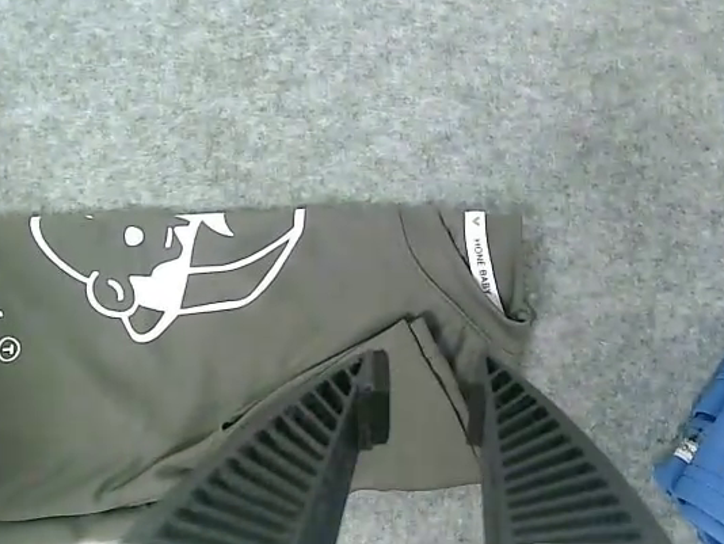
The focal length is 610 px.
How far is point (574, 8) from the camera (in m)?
0.33
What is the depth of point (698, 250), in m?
0.32
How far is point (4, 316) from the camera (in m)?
0.30
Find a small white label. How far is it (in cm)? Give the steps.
Location: (475, 219)
Edges: (471, 210), (487, 295)
Apparent size = sqrt((487 - 471)**2 + (295 - 210)**2) = 86 px
True size ~ 4.5 cm
Depth = focal length * true size / apparent size = 610 * 4.5 / 86 = 31.9 cm
